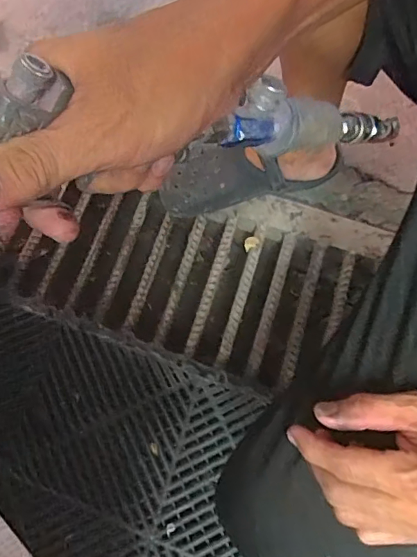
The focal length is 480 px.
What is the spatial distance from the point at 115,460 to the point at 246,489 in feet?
0.838

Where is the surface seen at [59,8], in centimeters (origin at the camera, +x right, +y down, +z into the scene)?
(-26.1, -47.3, 76.1)

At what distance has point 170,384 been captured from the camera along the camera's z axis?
66.1cm

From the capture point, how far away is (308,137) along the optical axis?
0.308m

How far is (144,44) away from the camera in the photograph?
0.180 m

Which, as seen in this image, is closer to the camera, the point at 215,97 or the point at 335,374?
the point at 215,97

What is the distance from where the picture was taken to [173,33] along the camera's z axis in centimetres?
18.0

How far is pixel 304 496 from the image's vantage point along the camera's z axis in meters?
0.410

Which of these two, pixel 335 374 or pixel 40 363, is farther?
pixel 40 363

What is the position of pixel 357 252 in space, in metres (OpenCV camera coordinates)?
(0.212, -0.044, 0.765)

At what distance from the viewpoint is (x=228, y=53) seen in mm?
188

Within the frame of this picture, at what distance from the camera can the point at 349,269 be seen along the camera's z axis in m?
0.759

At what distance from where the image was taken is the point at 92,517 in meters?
0.620

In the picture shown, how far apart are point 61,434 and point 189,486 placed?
0.175 meters

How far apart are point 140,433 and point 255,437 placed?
0.724 feet

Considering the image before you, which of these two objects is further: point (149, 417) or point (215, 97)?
point (149, 417)

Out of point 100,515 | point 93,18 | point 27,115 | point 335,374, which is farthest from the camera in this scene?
point 93,18

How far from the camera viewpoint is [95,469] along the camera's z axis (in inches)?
24.86

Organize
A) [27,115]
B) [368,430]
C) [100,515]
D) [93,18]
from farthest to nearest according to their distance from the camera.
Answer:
1. [93,18]
2. [100,515]
3. [368,430]
4. [27,115]

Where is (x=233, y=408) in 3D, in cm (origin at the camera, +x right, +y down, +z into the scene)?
(2.5, 16.6, 66.8)

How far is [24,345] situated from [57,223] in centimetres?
46.3

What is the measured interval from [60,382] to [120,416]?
0.301ft

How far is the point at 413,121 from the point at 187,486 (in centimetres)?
63.8
